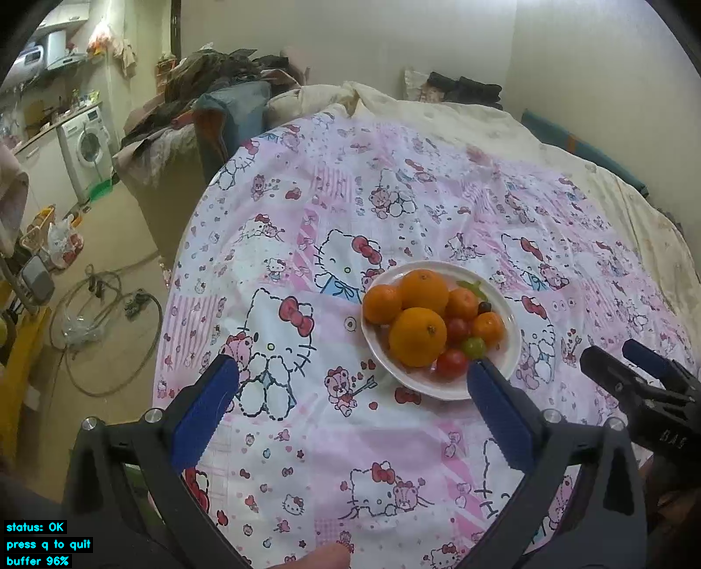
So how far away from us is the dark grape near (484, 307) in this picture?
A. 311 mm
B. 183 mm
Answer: A
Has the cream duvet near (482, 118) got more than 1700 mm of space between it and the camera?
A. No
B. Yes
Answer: A
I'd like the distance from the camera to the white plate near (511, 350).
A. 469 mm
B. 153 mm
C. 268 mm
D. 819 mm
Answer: C
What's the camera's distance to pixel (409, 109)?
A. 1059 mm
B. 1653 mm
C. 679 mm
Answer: A
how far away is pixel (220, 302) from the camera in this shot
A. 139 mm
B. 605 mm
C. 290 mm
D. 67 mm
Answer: C
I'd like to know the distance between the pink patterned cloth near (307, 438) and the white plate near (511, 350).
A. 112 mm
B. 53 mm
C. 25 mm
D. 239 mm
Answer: D
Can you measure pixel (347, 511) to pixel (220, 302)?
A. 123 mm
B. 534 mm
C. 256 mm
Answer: C
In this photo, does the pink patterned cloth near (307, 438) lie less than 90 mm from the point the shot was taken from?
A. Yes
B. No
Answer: B
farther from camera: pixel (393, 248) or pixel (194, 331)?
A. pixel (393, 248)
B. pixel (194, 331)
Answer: A
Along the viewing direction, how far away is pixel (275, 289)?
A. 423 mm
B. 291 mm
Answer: B
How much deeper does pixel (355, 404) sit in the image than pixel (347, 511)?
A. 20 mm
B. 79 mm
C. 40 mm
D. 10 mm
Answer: B
